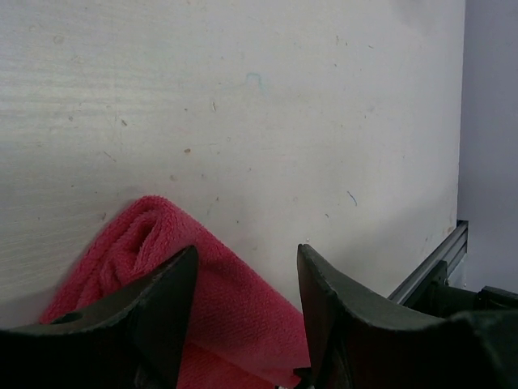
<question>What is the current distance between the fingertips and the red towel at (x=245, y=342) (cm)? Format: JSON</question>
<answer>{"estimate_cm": 4.7}</answer>
